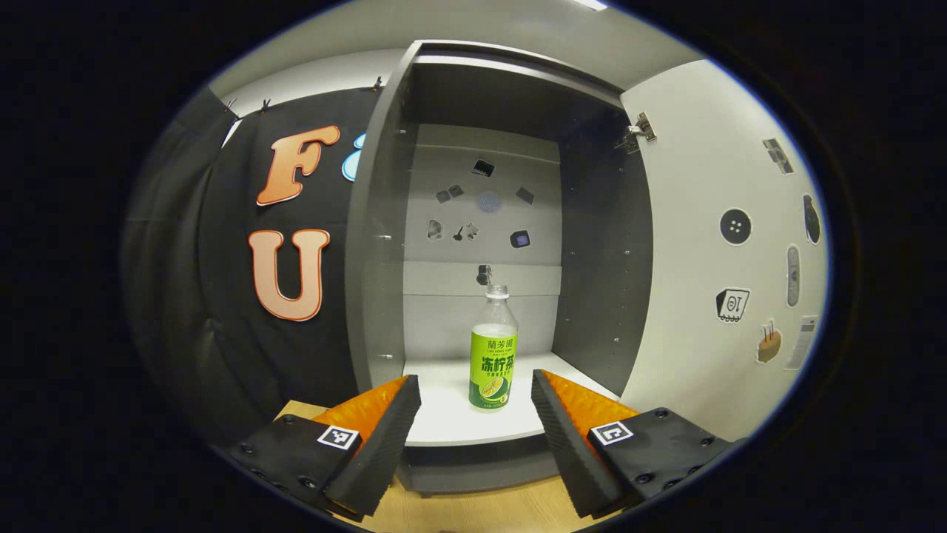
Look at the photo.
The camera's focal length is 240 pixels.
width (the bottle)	0.6 inches
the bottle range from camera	3.2 inches
